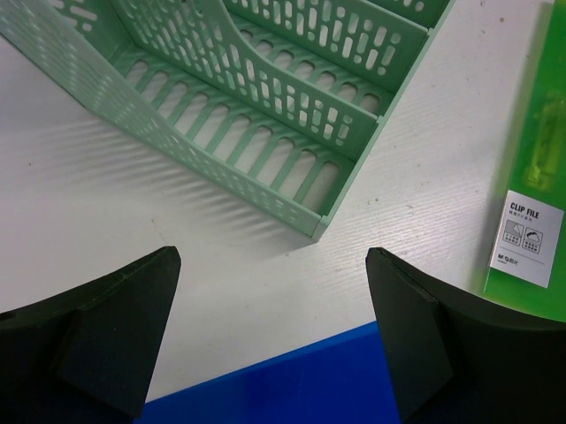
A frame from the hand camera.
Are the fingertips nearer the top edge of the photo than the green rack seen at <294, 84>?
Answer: no
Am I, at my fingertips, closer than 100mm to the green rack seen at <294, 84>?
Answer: no
